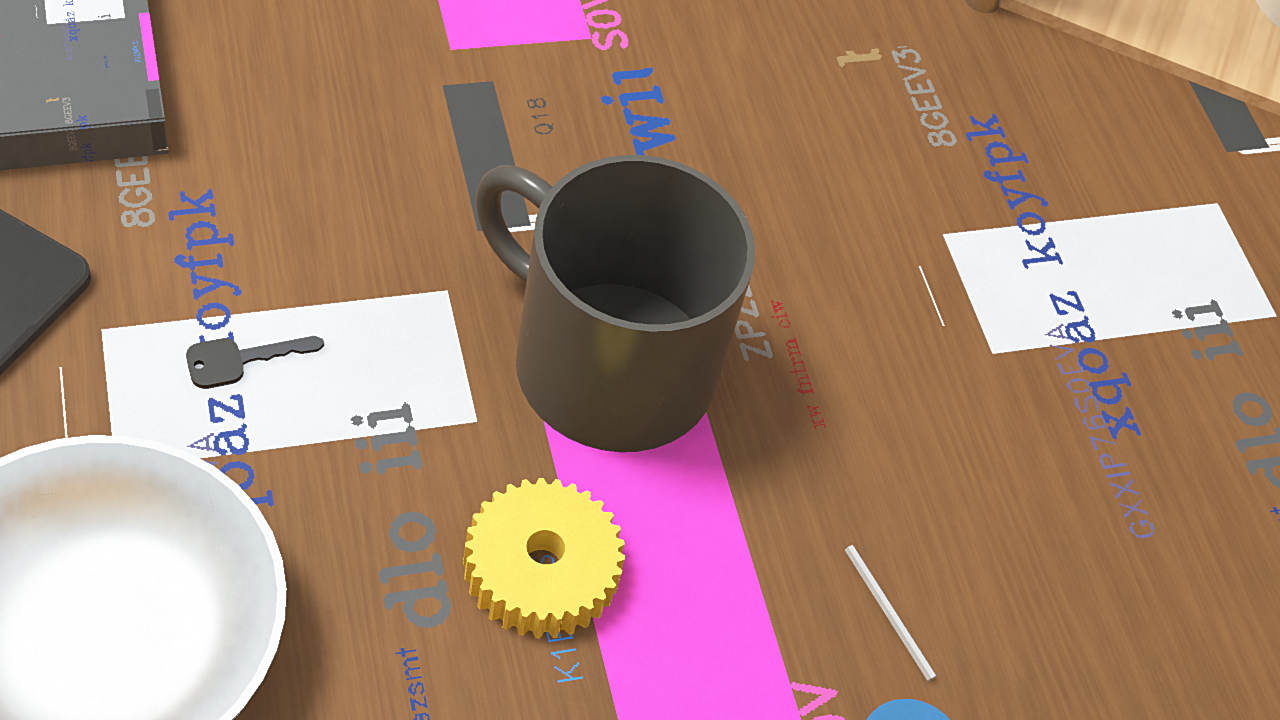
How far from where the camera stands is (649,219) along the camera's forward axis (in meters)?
0.717

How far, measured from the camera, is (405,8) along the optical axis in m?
0.832

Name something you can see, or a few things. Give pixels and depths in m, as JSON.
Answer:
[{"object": "gear", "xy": [535, 583], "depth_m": 0.657}, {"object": "mug", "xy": [629, 270], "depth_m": 0.745}]

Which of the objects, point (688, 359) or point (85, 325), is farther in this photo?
point (85, 325)

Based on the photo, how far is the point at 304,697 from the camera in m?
0.636

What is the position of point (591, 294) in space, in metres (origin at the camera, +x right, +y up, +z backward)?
(-0.020, 0.027, -0.749)

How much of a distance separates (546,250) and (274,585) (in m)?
0.169

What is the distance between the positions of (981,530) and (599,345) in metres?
0.178

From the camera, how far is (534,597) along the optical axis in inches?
25.73

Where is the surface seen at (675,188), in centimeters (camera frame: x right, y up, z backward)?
(1.4, 6.7, -69.8)

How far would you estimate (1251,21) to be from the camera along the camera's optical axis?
2.945 ft

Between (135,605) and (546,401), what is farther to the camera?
(546,401)

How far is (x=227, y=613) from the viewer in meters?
0.640

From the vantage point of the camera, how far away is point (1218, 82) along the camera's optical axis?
872mm

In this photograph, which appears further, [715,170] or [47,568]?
[715,170]

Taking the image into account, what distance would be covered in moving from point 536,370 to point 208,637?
0.159 metres

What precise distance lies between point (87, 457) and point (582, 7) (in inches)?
13.10

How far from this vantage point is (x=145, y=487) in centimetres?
65.4
